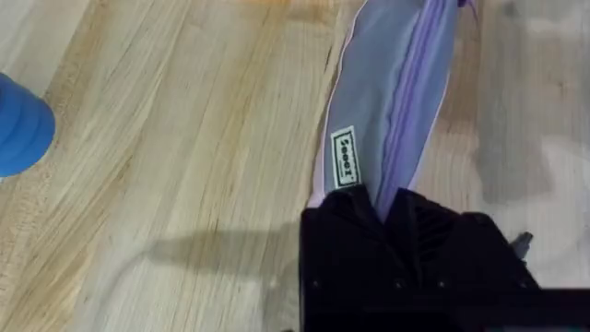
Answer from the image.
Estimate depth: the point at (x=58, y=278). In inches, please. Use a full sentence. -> The depth of the point at (x=58, y=278) is 9.6 in.
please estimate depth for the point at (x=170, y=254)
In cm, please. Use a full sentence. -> The point at (x=170, y=254) lies at roughly 25.1 cm from the camera.
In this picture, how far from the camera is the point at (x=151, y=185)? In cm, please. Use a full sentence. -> The distance from the camera to the point at (x=151, y=185) is 26.6 cm.
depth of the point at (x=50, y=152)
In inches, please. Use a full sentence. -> In camera coordinates, the point at (x=50, y=152) has a depth of 10.7 in.
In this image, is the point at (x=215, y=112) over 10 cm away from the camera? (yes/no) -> yes
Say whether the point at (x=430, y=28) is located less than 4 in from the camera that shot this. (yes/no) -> no
